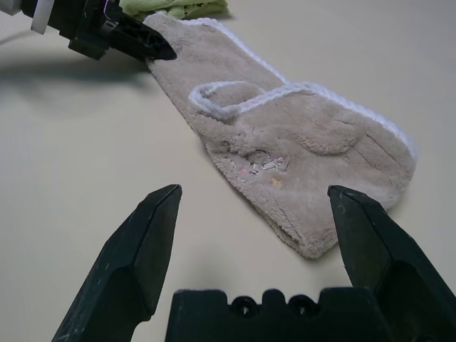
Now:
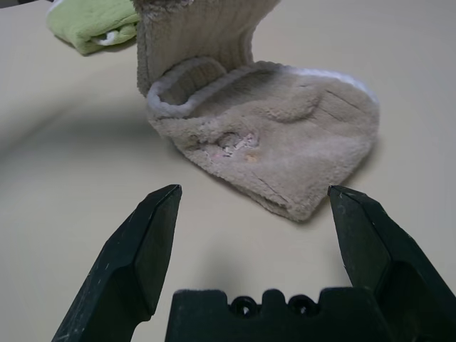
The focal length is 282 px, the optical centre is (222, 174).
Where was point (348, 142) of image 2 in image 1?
[375, 190]
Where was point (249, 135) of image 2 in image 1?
[280, 158]
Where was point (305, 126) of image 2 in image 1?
[337, 164]
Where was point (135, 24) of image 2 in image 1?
[185, 8]
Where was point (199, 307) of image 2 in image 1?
on the gripper
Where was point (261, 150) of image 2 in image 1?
[287, 176]
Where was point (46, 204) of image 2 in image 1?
[63, 175]
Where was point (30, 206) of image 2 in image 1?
[46, 174]
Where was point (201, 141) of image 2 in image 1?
[232, 150]
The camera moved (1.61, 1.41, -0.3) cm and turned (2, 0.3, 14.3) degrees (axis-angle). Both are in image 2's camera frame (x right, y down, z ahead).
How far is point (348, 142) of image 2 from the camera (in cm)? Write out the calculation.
Same point in image 1: (375, 190)
Lens distortion: small
With the camera's turn undone = (375, 190) rotated by (-2, -0.3, -14.3) degrees = (374, 162)
Disparity in x = 374 - 348 = 26 px
Pixels from centre = 374 - 222 = 152 px
Depth = (focal length * move right - pixels from centre * move ahead) / disparity = (282 * 1.61 - 152 * (-0.3)) / 26 = (454.02 - (-45.6)) / 26 = 499.62 / 26 = 19.2 cm
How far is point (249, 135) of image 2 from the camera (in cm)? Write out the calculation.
Same point in image 1: (280, 158)
Lens distortion: small
With the camera's turn undone = (280, 158) rotated by (-2, -0.3, -14.3) degrees = (274, 154)
Disparity in x = 274 - 249 = 25 px
Pixels from centre = 274 - 222 = 52 px
Depth = (focal length * move right - pixels from centre * move ahead) / disparity = (282 * 1.61 - 52 * (-0.3)) / 25 = (454.02 - (-15.6)) / 25 = 469.62 / 25 = 18.8 cm
